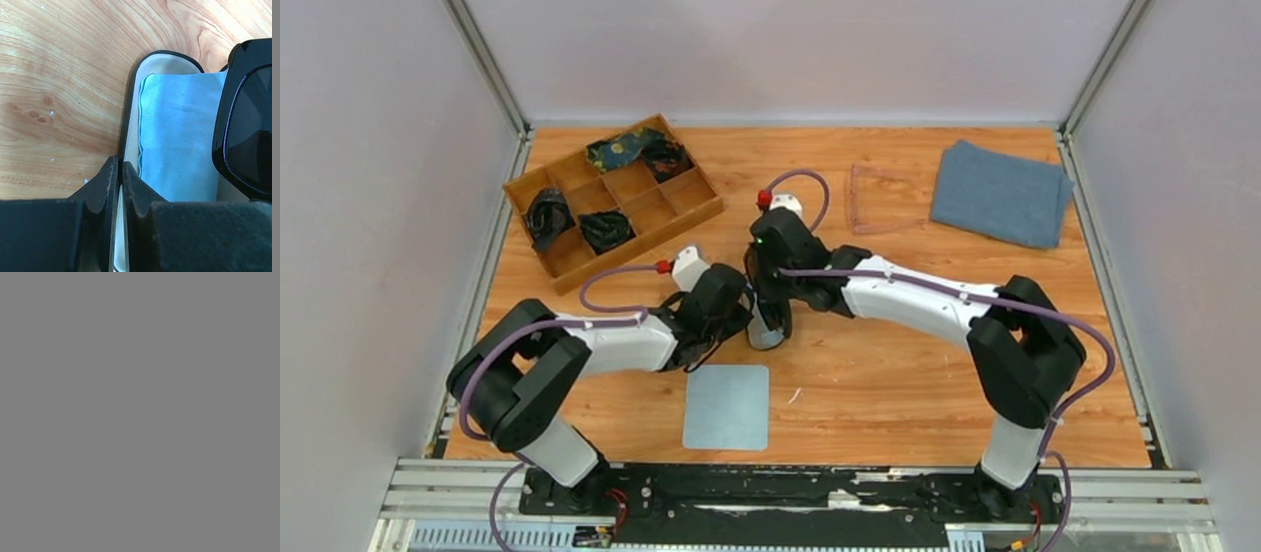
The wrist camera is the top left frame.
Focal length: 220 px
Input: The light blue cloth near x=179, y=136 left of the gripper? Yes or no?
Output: No.
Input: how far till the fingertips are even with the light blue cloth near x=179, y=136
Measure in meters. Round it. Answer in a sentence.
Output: The gripper's remaining advance to be level with the light blue cloth near x=179, y=136 is 0.03 m.
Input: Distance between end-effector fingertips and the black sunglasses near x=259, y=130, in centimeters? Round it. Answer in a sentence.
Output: The gap between the jaw tips and the black sunglasses near x=259, y=130 is about 8 cm.
